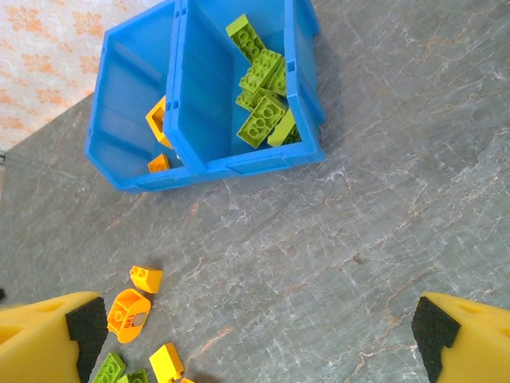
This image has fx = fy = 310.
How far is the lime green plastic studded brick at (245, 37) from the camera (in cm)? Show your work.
Real span ≈ 5.6 cm
Edge pixels: (234, 22), (258, 54)
Span in the image = sqrt((258 - 234)^2 + (54 - 22)^2) = 40 px
Depth = focal length * real span / span in the image = 310 * 5.6 / 40 = 43.4 cm
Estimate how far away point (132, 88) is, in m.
0.488
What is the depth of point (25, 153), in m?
0.728
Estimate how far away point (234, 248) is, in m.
0.404
